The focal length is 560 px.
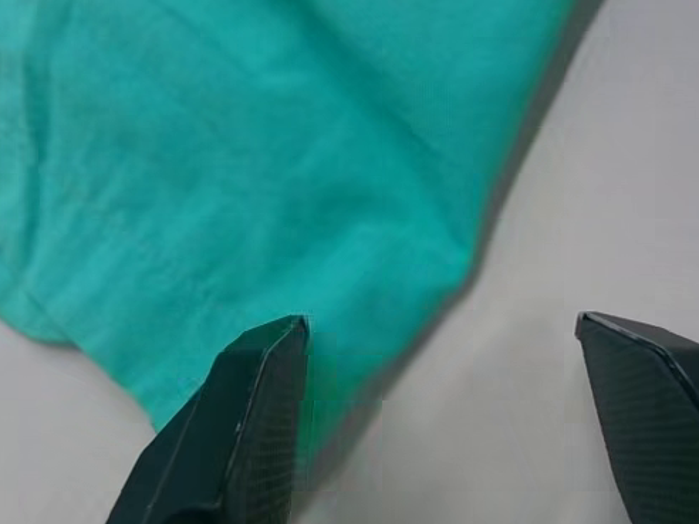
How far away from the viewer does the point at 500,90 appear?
0.351ft

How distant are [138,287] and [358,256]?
0.047 meters

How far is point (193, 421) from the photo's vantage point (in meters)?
0.067

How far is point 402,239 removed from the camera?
0.109 metres

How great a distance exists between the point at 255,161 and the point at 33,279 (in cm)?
6.0

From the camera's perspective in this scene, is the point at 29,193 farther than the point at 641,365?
Yes

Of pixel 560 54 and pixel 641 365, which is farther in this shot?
pixel 560 54

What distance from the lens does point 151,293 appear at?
0.385 feet

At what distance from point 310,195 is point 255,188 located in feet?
0.039

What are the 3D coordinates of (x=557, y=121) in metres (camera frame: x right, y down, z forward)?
(0.042, -0.029, 0.113)

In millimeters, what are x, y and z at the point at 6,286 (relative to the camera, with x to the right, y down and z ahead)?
(-82, 6, 138)

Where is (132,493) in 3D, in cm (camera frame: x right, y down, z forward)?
(-2.4, 2.5, 6.1)

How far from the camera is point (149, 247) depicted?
4.73 inches

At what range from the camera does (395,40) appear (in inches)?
4.23

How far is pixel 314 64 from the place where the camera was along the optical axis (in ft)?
0.370

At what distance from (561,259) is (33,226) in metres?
0.117

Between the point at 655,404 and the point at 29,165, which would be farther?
the point at 29,165

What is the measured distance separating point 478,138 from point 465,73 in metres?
0.012

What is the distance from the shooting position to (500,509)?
0.102m

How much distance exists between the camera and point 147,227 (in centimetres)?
12.2

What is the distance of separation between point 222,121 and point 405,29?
0.135 feet
